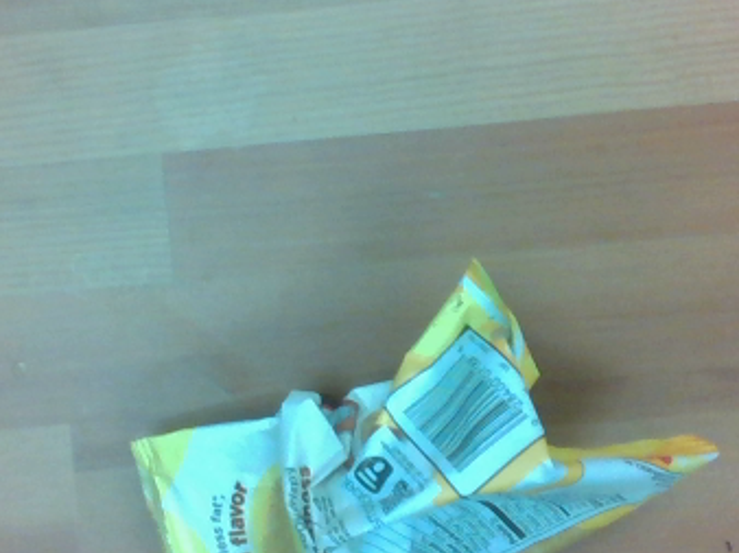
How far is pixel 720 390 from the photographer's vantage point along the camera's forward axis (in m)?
0.435

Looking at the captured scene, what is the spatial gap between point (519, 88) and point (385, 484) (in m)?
0.143

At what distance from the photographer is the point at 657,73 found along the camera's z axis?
433 millimetres

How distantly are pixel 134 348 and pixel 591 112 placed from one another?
0.546 ft

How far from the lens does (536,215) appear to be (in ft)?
1.410

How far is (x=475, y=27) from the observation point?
43.0cm

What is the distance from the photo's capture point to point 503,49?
0.431 meters

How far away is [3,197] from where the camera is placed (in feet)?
1.394

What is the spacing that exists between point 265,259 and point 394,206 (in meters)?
0.045

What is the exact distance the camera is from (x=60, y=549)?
0.429 meters

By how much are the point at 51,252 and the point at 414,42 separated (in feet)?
0.447

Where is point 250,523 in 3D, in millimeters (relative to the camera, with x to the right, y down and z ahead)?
(-36, 75, 408)

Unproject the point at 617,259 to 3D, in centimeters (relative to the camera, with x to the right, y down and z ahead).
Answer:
(7.9, -0.6, 43.1)

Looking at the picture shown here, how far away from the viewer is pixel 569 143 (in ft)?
1.414

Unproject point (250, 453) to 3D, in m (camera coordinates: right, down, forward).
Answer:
(-0.036, 0.054, 0.404)

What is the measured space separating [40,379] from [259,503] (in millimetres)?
84

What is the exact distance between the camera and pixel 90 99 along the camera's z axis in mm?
425

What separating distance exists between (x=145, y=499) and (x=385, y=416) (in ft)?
0.330
